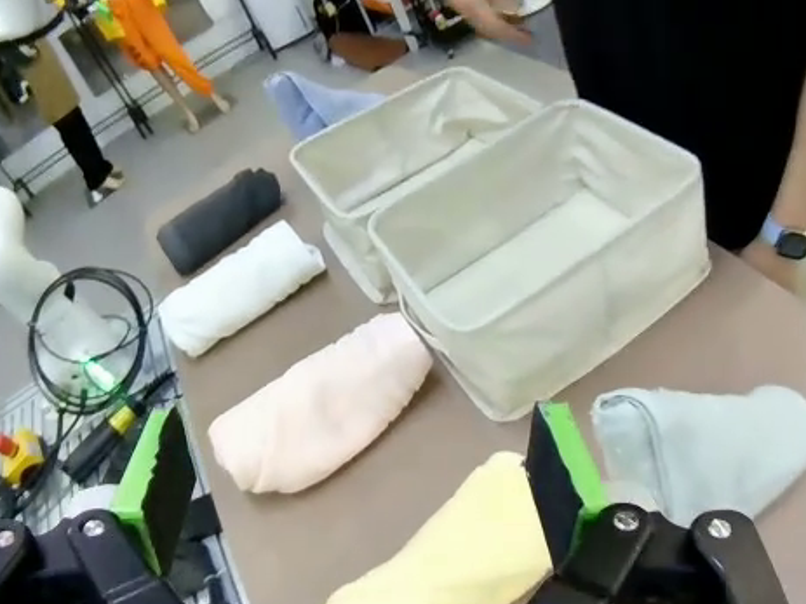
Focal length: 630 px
In reality, the dark grey towel seen at (234, 209) is 8.2 centimetres wide.
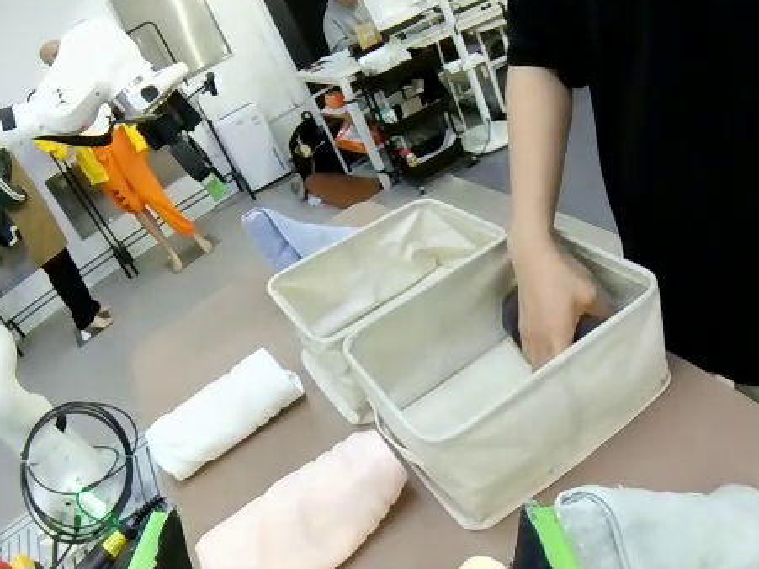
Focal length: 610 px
In reality, the white towel seen at (239, 403) is 8.8 centimetres wide.
